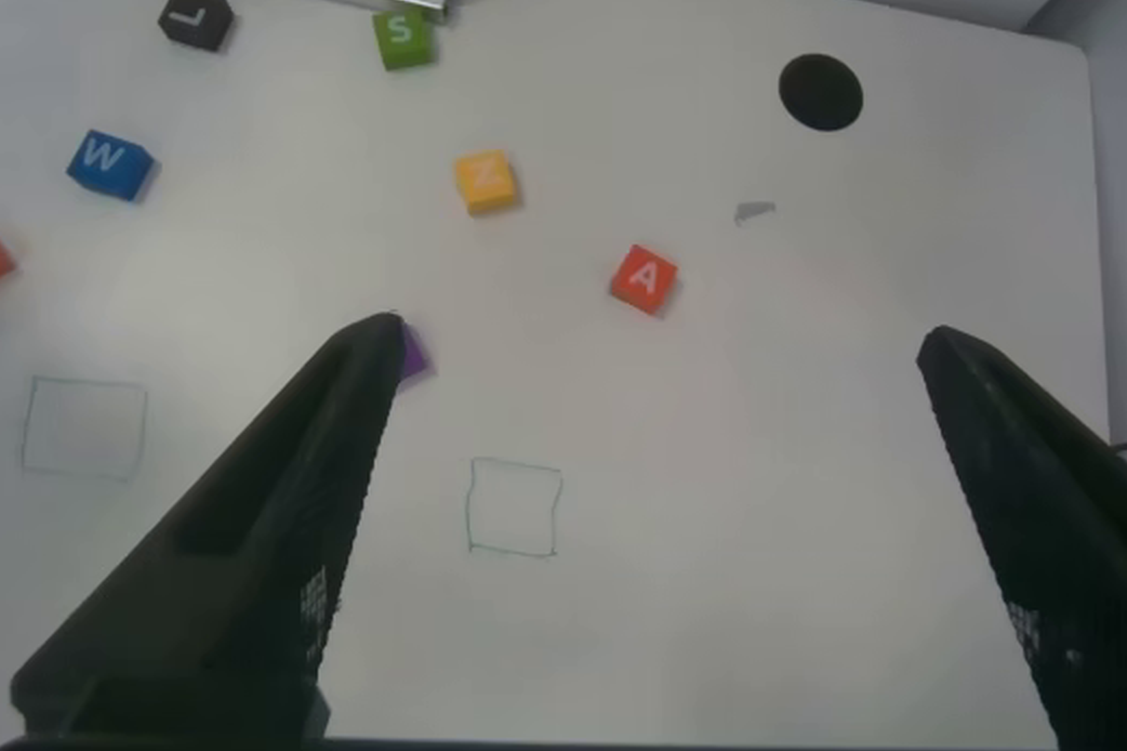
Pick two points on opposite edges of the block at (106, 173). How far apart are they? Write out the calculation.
Physical size ≈ 3.1 cm
Opposite edges: (98, 191), (123, 141)
Apparent size = √((123 - 98)² + (191 - 141)²) = 56 px
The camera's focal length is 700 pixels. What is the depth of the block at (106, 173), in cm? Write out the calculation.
Distance from the camera = focal length · physical size / apparent size = 700 · 3.1 / 56 = 38.8 cm
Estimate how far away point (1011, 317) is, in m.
0.451
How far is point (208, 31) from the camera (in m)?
0.412
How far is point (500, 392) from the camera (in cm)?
39.8
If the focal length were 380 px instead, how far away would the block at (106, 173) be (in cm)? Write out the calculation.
Distance from the camera = focal length · physical size / apparent size = 380 · 3.1 / 56 = 21.0 cm
